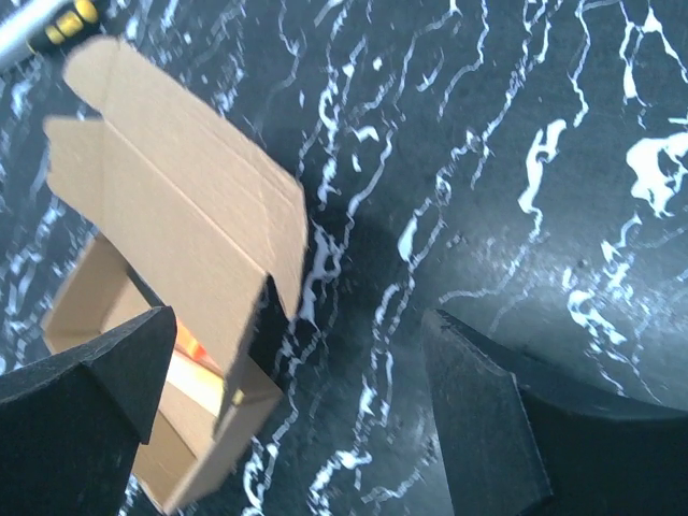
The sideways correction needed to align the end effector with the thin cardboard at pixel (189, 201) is 6.0 centimeters to the left.
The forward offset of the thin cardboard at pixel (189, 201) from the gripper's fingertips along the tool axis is 10.5 centimeters.
